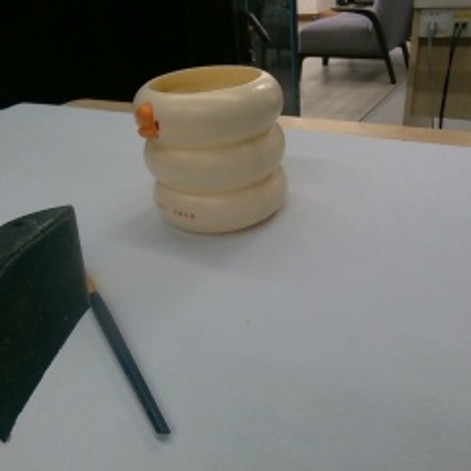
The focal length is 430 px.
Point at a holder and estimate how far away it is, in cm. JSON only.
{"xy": [212, 148], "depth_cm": 27.0}
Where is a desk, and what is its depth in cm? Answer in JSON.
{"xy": [403, 273], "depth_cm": 24.9}
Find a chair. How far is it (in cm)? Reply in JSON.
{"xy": [358, 34], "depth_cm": 296.8}
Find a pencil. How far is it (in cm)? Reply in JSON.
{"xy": [126, 362], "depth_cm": 20.3}
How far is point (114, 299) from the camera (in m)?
0.25
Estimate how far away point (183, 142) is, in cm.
26.5
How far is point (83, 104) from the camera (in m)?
0.72
